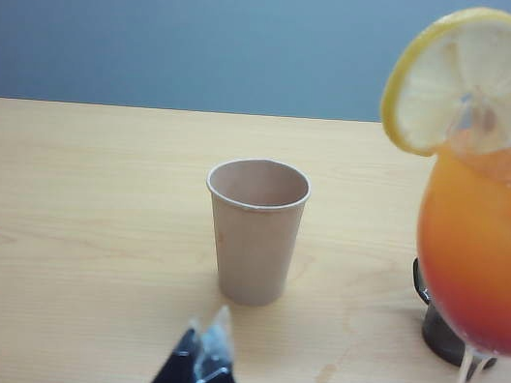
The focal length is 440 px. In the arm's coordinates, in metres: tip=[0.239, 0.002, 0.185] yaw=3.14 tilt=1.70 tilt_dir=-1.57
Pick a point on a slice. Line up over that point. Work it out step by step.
Slice: pixel (462, 78)
Spot straight below the gripper: below the picture
Offset right in the picture ≈ 0.083 m
Offset up in the picture ≈ 0.079 m
Picture right, in the arm's axes = (cos(yaw), sin(yaw)) = (cos(3.14), sin(3.14)) = (-1.000, 0.002)
Picture up, in the arm's axes = (-sin(yaw), cos(yaw)) = (-0.002, -1.000)
Move = offset right * picture right + offset up * picture up = 0.083 * (-1.000, 0.002) + 0.079 * (-0.002, -1.000) = (-0.083, -0.079) m
New position = tip + move = (0.239, 0.002) + (-0.083, -0.079) = (0.156, -0.077) m
Length of the move = sqrt((-0.083)^2 + (-0.079)^2) = 0.115 m
Lined up before the move (within 0.02 m)? 0.115 >= 0.02, so no
